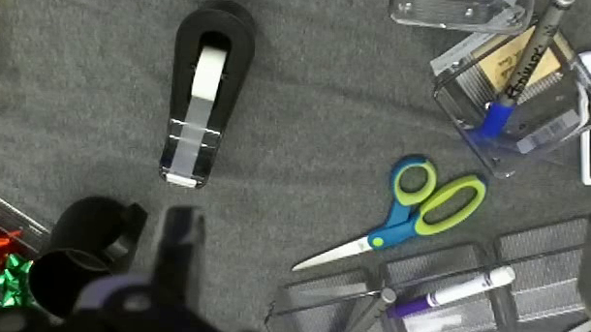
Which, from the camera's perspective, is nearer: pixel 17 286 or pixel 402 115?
pixel 402 115

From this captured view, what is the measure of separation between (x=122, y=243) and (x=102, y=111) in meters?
0.125

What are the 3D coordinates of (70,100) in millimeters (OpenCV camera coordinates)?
(-212, -62, 659)

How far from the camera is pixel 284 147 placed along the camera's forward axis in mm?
670

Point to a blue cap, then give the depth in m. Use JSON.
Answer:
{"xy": [495, 120], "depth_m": 0.615}

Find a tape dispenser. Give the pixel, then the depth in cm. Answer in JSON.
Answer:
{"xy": [204, 98], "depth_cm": 59.3}

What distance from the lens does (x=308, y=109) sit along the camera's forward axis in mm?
650

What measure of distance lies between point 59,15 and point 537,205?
474mm

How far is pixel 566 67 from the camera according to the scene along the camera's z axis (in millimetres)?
612

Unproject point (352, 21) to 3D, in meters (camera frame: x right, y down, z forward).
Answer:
(0.048, -0.124, 0.610)

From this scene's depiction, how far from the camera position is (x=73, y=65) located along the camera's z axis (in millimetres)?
643

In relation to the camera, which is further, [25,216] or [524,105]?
[25,216]

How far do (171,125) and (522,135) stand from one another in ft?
1.022

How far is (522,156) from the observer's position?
657 mm

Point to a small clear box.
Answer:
[553, 111]

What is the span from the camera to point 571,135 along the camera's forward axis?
0.630m

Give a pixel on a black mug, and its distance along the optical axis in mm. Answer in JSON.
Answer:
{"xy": [75, 259], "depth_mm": 606}

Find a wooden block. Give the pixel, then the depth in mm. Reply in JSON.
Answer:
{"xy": [499, 62], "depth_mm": 599}

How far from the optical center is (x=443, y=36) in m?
0.613

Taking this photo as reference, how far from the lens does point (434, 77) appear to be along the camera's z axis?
24.69 inches

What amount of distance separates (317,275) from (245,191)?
121 millimetres
